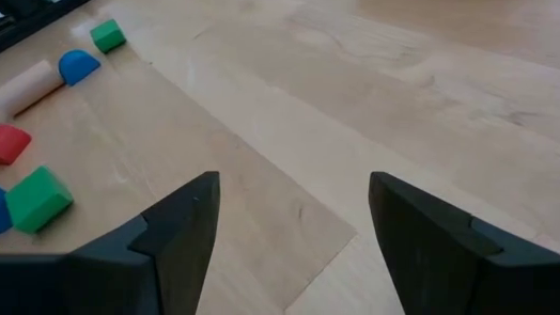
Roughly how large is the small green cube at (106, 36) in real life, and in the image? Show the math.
Real span: about 3.0 cm
Edge pixels: (94, 43), (120, 29)
Span in the image = sqrt((120 - 94)^2 + (43 - 29)^2) = 30 px
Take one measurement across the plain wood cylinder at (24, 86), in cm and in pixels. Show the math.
Real span: about 2.9 cm
Edge pixels: (18, 76), (35, 102)
Span in the image = sqrt((35 - 18)^2 + (102 - 76)^2) = 31 px
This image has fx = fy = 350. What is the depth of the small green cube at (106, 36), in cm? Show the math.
Distance = focal length * real span / span in the image = 350 * 3.0 / 30 = 35.0 cm
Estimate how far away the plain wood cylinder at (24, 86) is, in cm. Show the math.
Distance = focal length * real span / span in the image = 350 * 2.9 / 31 = 32.7 cm
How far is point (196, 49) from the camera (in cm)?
32.6
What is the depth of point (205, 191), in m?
0.090
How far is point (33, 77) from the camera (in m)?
0.342
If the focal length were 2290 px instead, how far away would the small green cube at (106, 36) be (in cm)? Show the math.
Distance = focal length * real span / span in the image = 2290 * 3.0 / 30 = 229.0 cm
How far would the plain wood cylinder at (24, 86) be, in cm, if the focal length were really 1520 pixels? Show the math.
Distance = focal length * real span / span in the image = 1520 * 2.9 / 31 = 142.2 cm
